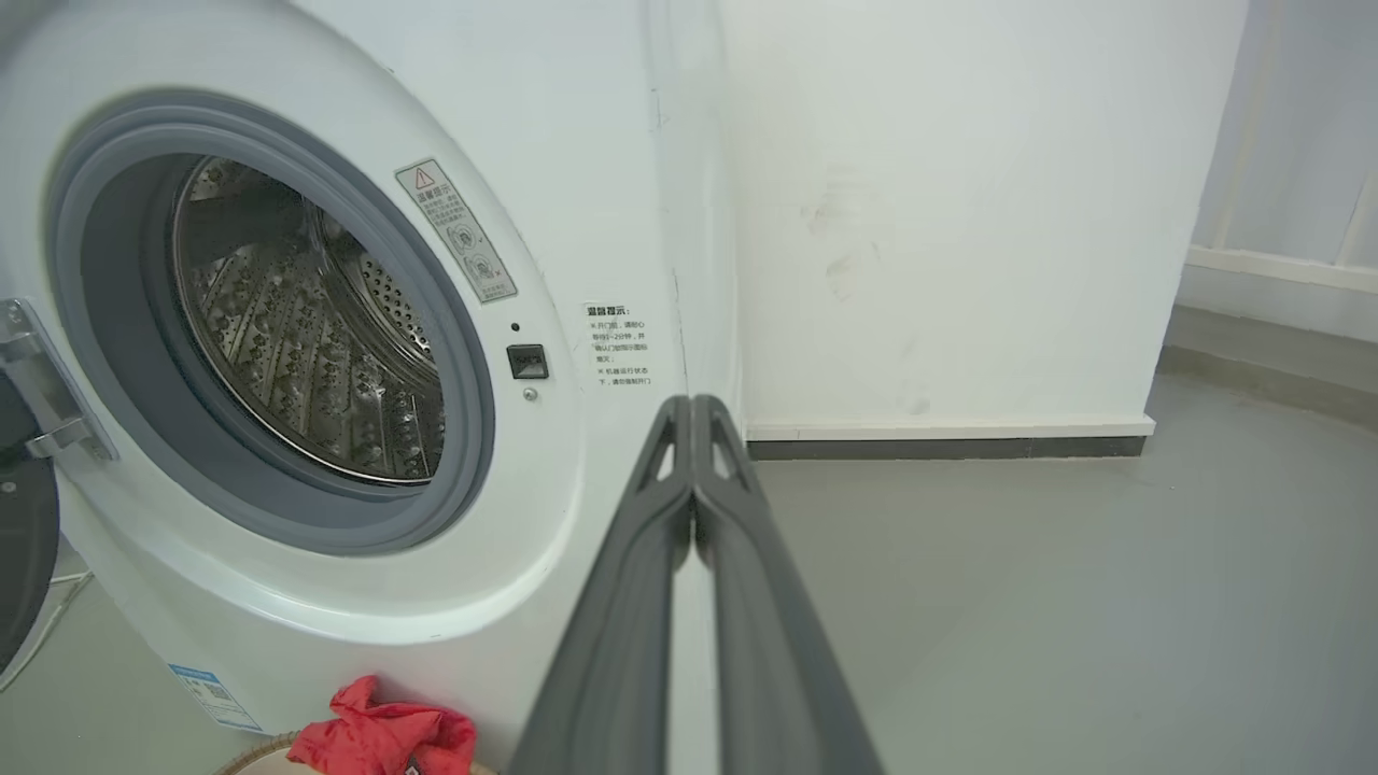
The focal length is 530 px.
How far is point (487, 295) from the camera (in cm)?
31.3
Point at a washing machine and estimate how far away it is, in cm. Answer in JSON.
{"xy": [370, 292], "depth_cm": 72.6}
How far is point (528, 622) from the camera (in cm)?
41.0
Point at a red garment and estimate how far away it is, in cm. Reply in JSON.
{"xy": [390, 738], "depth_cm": 42.7}
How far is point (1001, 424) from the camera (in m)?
0.938
